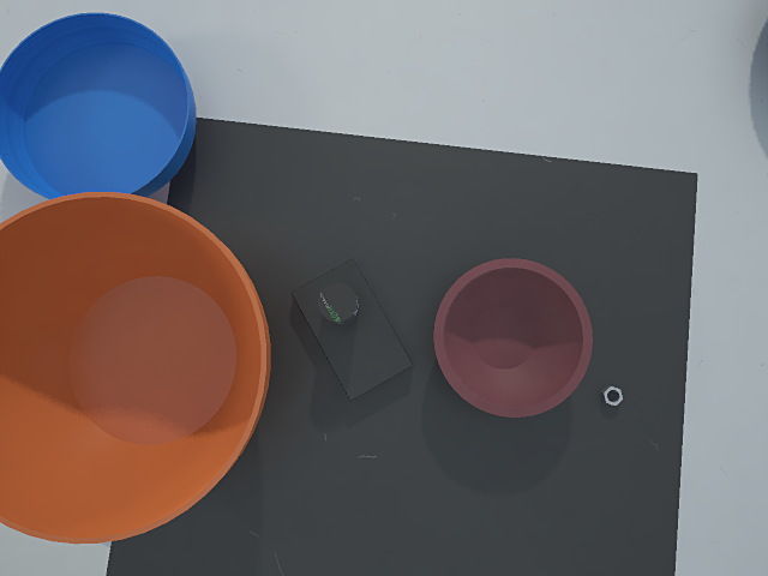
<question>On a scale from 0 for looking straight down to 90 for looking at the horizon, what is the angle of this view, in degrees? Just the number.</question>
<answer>6</answer>
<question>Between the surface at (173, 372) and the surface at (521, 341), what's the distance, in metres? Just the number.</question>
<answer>0.195</answer>
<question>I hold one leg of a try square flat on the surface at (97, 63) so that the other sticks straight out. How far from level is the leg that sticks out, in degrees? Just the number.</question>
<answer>90</answer>
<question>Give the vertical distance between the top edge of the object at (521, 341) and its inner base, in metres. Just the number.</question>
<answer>0.024</answer>
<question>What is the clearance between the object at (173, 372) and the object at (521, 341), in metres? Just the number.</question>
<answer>0.084</answer>
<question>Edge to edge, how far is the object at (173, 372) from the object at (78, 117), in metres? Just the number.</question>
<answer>0.018</answer>
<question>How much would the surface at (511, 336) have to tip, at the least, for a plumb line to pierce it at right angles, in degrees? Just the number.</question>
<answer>0</answer>
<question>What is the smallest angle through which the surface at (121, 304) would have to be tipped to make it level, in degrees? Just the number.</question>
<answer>0</answer>
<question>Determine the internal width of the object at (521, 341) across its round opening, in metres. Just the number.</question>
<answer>0.073</answer>
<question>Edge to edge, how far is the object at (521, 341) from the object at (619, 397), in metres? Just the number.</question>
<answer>0.028</answer>
